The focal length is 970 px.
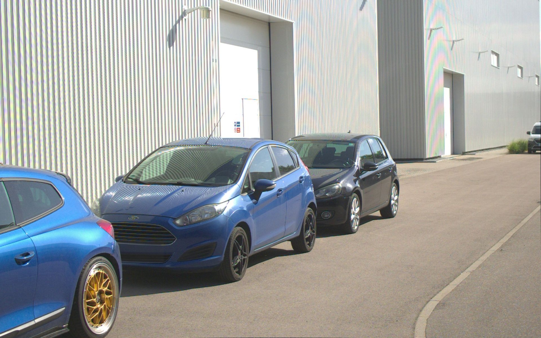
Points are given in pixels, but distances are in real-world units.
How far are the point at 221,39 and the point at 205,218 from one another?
1185 cm

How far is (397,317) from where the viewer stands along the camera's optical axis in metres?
8.27

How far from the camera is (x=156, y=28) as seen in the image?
18.2 m

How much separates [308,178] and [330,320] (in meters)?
4.17

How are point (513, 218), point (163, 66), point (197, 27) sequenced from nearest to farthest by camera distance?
1. point (513, 218)
2. point (163, 66)
3. point (197, 27)

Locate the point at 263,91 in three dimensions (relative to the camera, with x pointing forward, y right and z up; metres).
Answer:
(25.18, -0.13, 1.93)

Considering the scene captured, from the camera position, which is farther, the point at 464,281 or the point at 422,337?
the point at 464,281

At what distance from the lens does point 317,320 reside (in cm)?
825

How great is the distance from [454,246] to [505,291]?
401 centimetres

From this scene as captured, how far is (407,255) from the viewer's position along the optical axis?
12.4 m

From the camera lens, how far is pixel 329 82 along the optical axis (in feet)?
93.1

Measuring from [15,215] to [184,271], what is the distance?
125 inches

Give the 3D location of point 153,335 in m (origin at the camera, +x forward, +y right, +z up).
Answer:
(7.52, -0.89, -1.32)

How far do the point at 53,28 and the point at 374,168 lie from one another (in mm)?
5428

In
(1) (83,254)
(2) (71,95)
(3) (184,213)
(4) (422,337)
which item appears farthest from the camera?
(2) (71,95)

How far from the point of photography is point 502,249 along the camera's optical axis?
42.3ft

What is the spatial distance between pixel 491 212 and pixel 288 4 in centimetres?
915

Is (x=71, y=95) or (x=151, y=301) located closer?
(x=151, y=301)

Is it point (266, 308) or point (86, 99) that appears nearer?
point (266, 308)

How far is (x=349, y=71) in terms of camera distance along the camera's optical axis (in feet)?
99.2

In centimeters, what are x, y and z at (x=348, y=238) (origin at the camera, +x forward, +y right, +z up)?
(1407, 116, -106)

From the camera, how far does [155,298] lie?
30.3 ft

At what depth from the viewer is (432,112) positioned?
42.7m
